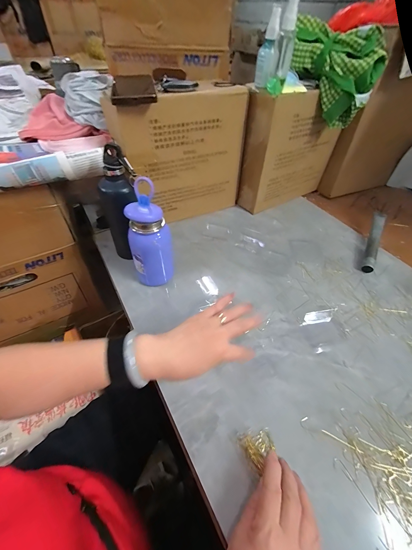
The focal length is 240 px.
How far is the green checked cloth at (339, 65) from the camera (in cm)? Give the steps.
Endpoints: (327, 24), (328, 126)
True size ≈ 22.1 cm
Apparent size = √((328 − 327)² + (126 − 24)²) = 102 px
Distance from the camera = focal length × true size / apparent size = 240 × 22.1 / 102 = 52.0 cm
